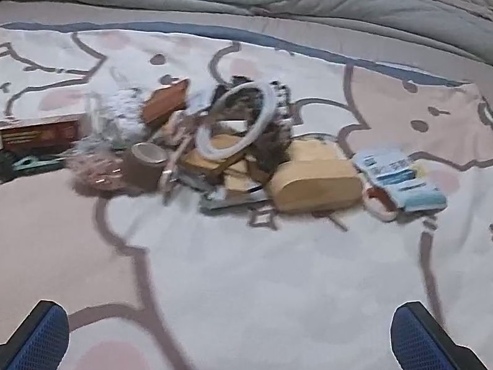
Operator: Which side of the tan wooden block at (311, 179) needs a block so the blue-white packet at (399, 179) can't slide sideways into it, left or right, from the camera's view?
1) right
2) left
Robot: 1
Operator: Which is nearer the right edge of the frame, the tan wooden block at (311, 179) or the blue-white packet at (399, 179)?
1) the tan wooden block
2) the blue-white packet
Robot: 2
